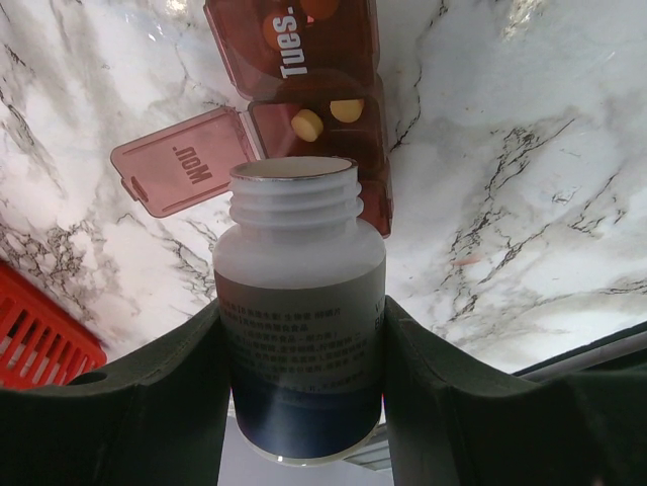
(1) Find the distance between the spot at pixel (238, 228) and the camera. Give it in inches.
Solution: 4.2 inches.
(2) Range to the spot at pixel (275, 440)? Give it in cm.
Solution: 11.3 centimetres.
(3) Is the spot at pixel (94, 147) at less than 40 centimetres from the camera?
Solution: Yes.
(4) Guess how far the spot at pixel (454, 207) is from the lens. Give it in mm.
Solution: 154 millimetres.
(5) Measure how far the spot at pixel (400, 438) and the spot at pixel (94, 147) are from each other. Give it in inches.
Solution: 6.7 inches.
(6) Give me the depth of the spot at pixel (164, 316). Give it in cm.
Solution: 31.0 centimetres.
